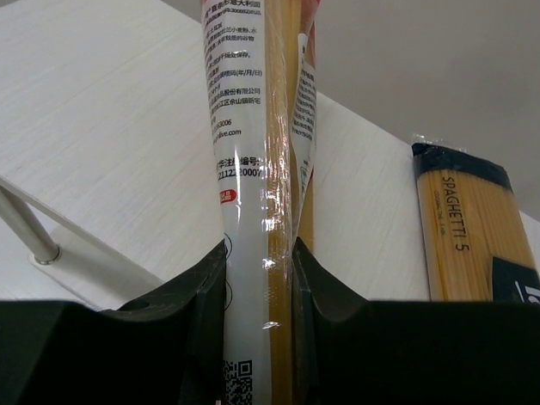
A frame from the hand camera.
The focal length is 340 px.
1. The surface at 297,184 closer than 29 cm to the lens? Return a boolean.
true
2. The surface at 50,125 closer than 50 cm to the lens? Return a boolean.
true
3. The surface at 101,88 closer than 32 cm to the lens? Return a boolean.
true
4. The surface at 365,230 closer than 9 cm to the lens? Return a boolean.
false
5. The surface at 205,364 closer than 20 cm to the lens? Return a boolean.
true
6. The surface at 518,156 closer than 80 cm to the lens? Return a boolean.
true
